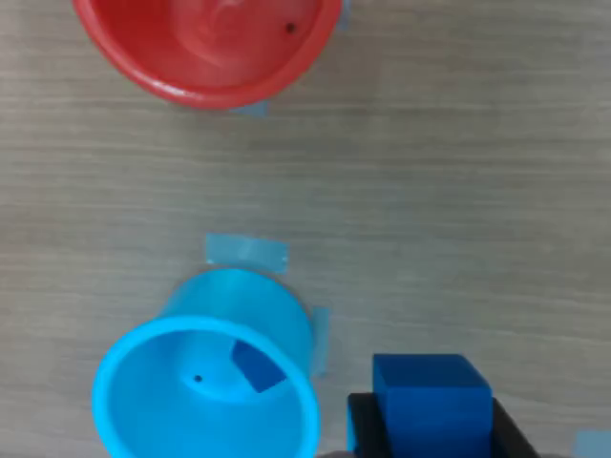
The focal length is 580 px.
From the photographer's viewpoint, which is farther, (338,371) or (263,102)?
(338,371)

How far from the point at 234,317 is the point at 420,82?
137mm

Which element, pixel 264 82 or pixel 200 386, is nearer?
pixel 264 82

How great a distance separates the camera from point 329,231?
0.300 m

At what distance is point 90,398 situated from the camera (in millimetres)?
348

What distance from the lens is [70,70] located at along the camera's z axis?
28.4 centimetres

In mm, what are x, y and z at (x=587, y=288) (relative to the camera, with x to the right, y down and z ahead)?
(143, 29, 297)

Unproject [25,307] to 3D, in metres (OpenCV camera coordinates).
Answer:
(-0.157, 0.043, 0.332)

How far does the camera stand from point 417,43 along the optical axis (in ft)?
0.872

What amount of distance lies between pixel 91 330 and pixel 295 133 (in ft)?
0.536

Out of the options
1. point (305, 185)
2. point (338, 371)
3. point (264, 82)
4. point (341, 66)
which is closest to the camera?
point (264, 82)

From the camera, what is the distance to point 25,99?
0.291 metres

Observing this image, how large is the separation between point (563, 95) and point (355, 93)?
0.094 metres

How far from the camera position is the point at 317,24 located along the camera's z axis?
0.198 metres

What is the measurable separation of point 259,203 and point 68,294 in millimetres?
122

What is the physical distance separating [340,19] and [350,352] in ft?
0.567

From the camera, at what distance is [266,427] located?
0.302 meters

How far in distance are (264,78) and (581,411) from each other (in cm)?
25.2

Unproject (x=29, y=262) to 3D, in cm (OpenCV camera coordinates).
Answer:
(-15.0, 1.8, 32.2)

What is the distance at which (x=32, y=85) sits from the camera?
28.8cm

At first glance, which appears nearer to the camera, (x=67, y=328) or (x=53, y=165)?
(x=53, y=165)

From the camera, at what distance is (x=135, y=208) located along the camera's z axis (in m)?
0.305

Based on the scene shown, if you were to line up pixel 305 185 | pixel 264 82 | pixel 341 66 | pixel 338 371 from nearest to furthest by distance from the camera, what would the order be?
pixel 264 82 < pixel 341 66 < pixel 305 185 < pixel 338 371
